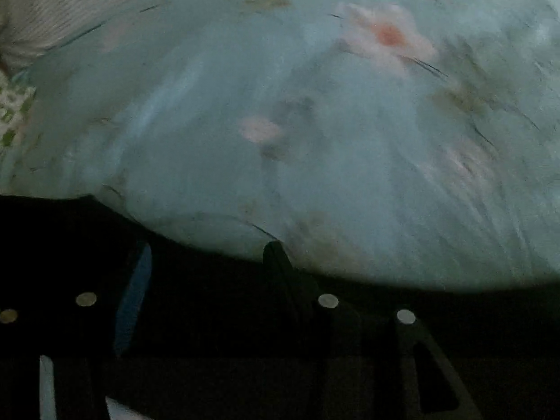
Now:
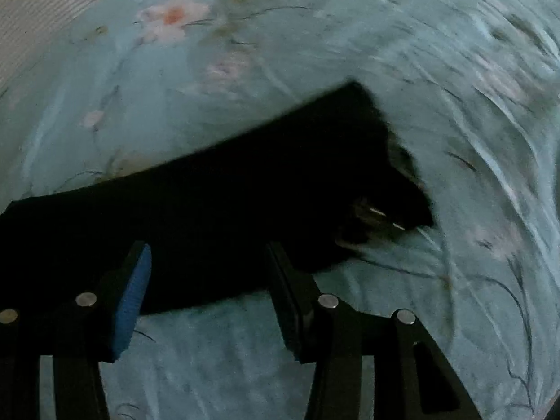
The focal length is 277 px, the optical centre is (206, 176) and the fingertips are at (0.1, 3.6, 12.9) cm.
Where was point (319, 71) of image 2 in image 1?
[549, 236]
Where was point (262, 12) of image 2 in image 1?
[502, 106]
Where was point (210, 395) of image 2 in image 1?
out of view
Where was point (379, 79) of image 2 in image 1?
out of view
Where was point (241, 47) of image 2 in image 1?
[484, 143]
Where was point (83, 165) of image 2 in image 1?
[240, 206]
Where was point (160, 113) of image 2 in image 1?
[384, 186]
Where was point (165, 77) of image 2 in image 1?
[387, 125]
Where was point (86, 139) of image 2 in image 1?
[249, 161]
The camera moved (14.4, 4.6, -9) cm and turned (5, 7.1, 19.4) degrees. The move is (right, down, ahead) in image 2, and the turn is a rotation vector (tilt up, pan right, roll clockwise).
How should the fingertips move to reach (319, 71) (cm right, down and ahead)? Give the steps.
In image 1: (549, 236)
Lens distortion: too large to triangulate
Depth ≈ 19.8 cm
Right of the camera ≈ 9.0 cm
Down from the camera ≈ -8.4 cm
Offset = (right, down, depth) - fingertips = (9.0, -8.4, 19.8) - (0.1, 3.6, 12.9) = (8.9, -12.0, 6.9) cm
Between the fingers? no
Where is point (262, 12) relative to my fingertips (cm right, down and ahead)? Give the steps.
In image 1: (502, 106)
Lens distortion: too large to triangulate
Depth ≈ 25.3 cm
Right of the camera ≈ 6.0 cm
Down from the camera ≈ -17.4 cm
Offset = (right, down, depth) - fingertips = (6.0, -17.4, 25.3) - (0.1, 3.6, 12.9) = (5.9, -21.0, 12.4) cm
Between the fingers? no
